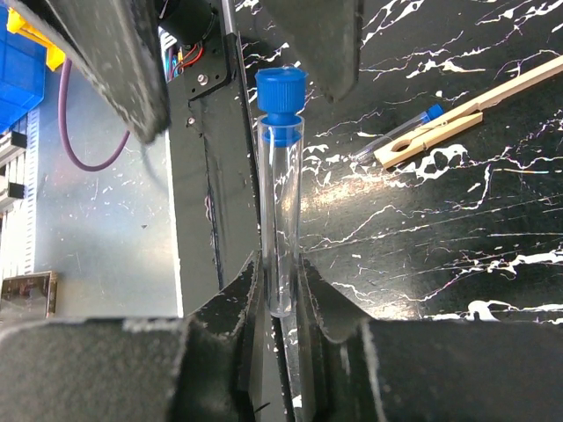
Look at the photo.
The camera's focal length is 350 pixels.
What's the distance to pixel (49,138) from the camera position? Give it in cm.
~63.1 cm
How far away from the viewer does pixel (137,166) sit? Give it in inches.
~19.3 in
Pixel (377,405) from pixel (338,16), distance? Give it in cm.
~11.7 cm
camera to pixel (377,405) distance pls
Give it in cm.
~3.1 cm
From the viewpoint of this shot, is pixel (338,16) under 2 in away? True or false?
False
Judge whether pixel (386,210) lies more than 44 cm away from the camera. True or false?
False
